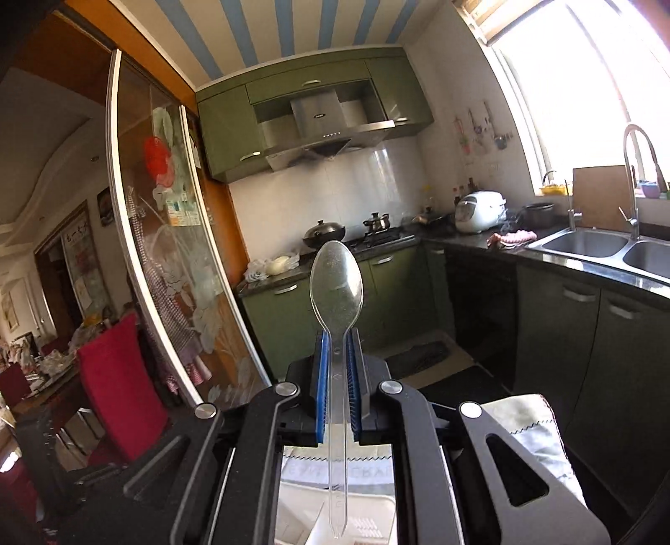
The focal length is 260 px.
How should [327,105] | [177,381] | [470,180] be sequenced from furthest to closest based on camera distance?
[327,105] → [470,180] → [177,381]

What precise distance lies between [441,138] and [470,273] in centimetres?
123.1

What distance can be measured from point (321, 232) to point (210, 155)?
99.5cm

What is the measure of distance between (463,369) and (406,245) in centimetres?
87.8

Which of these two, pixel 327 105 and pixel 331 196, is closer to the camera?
pixel 327 105

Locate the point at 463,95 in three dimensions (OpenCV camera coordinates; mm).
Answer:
(893, -1236, 1274)

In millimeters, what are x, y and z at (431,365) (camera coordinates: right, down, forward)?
(645, 574, 1524)

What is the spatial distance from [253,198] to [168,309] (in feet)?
4.651

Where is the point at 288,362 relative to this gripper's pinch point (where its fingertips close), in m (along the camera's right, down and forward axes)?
(-0.320, 0.577, 1.640)

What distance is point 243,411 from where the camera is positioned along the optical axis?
7.2 cm

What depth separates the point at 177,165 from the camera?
1.155 meters

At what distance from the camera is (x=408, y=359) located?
1.676 metres

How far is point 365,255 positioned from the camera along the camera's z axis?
1.635 metres

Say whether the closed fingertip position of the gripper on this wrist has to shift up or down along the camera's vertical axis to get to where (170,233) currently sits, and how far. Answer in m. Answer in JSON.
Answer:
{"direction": "up", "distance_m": 0.232}

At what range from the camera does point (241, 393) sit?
48.21 inches

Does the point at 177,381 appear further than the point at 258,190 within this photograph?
No

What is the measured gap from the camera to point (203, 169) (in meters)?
1.539

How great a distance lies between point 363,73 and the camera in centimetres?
152.0

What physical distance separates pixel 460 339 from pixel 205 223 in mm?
1744

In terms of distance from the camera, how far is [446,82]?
1349 mm

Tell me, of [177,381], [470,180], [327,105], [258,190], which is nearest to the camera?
[177,381]

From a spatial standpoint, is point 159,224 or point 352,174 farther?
point 352,174

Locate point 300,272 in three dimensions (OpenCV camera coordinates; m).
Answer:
(-0.203, -0.026, 1.646)

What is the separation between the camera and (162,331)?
731 millimetres

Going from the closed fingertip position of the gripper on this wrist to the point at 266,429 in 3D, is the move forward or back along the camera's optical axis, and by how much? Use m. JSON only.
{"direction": "back", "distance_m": 0.068}

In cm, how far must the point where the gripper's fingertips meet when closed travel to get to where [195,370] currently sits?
100.2
